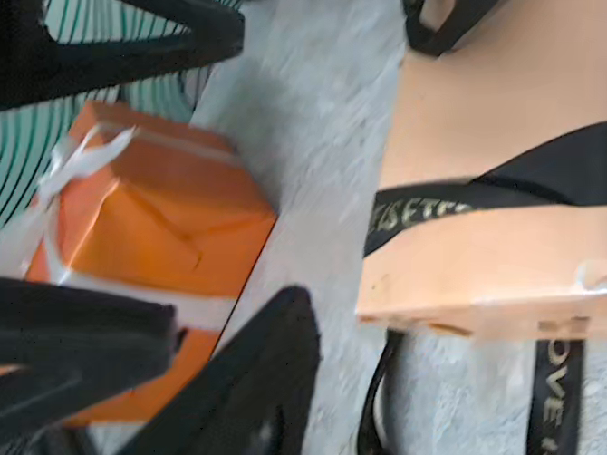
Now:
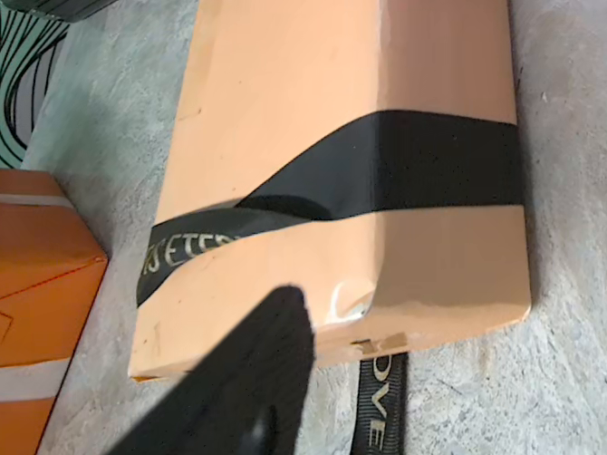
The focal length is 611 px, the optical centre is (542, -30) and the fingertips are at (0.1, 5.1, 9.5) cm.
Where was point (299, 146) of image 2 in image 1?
[536, 139]
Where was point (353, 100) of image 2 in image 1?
[592, 106]
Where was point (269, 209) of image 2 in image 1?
[510, 188]
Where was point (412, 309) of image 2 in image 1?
out of view
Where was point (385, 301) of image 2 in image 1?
out of view
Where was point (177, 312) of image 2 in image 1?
[409, 266]
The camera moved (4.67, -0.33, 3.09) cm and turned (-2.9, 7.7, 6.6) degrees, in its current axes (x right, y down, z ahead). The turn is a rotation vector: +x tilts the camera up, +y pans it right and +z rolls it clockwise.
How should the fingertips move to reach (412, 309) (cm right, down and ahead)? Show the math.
Same point in image 1: out of view, so can't triangulate
Estimated depth ≈ 16.0 cm
Right of the camera ≈ -3.4 cm
Down from the camera ≈ 8.3 cm
Offset = (right, down, depth) - fingertips = (-3.4, 8.3, 16.0) - (0.1, 5.1, 9.5) = (-3.5, 3.2, 6.5) cm
Between the fingers? no
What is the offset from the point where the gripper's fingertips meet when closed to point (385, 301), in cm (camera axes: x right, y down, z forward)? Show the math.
Same point in image 1: out of view, so can't triangulate
Estimated depth ≈ 15.6 cm
Right of the camera ≈ -4.0 cm
Down from the camera ≈ 7.9 cm
Offset = (right, down, depth) - fingertips = (-4.0, 7.9, 15.6) - (0.1, 5.1, 9.5) = (-4.1, 2.8, 6.1) cm
Between the fingers? no
